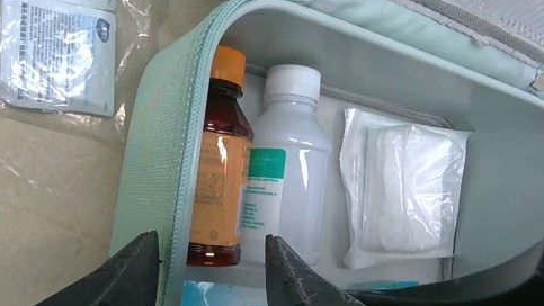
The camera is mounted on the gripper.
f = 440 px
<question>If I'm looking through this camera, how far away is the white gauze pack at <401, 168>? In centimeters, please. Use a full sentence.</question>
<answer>The distance from the camera to the white gauze pack at <401, 168> is 27.9 centimeters.</answer>
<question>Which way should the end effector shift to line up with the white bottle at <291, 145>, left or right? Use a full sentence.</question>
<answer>From the hand's current position, the white bottle at <291, 145> is to the right.</answer>
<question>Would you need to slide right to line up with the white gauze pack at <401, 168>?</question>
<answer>yes</answer>
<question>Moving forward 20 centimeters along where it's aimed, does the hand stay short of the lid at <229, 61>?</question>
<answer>no</answer>
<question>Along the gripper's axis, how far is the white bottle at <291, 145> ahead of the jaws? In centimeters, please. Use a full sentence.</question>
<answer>Along where the gripper points, the separation between its tips and the white bottle at <291, 145> is 6.9 centimeters.</answer>
